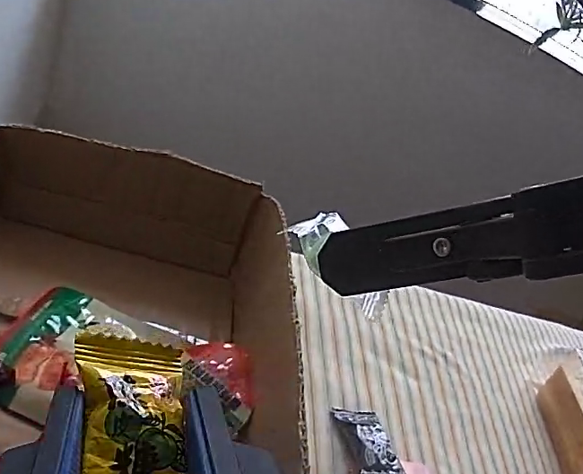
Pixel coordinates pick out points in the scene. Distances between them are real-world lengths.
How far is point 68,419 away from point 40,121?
2.366ft

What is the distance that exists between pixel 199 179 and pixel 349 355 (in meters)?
0.133

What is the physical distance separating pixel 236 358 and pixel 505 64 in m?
0.705

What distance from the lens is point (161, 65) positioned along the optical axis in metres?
0.702

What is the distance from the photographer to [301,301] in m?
0.339

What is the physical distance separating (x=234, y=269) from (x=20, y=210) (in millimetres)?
131

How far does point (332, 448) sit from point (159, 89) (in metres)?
0.587

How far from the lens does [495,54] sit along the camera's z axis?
2.458 feet

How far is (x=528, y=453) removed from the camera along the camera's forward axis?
311 millimetres

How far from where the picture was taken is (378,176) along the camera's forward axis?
83.6 centimetres

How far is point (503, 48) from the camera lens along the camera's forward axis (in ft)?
2.449

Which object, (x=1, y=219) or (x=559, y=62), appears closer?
(x=1, y=219)

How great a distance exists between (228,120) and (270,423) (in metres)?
0.609

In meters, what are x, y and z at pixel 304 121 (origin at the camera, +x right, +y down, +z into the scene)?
(0.022, -0.162, 0.773)

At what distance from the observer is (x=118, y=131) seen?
2.439ft

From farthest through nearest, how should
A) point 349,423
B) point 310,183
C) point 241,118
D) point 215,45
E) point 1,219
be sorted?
point 310,183 → point 241,118 → point 215,45 → point 1,219 → point 349,423

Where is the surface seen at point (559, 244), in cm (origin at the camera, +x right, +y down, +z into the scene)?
(5.3, 0.1, 9.8)

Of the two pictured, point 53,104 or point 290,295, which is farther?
point 53,104

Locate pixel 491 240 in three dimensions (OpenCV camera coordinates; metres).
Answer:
(0.044, 0.000, 0.115)

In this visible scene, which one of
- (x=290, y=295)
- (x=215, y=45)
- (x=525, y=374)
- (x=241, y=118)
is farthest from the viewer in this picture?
(x=241, y=118)

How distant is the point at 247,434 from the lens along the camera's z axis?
0.214 m

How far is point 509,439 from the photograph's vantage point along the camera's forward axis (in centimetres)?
31.5
